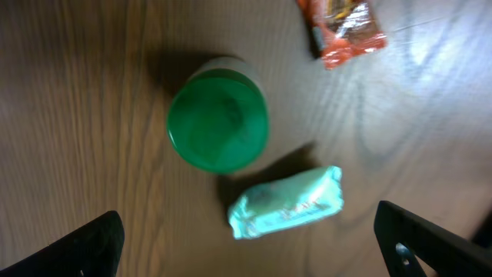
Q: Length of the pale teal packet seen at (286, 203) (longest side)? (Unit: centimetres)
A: Around 11.5 cm
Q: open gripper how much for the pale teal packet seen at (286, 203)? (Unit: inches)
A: Around 1.9 in
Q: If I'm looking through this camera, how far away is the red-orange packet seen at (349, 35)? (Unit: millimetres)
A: Around 194 mm
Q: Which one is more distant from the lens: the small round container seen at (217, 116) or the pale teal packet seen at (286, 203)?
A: The pale teal packet
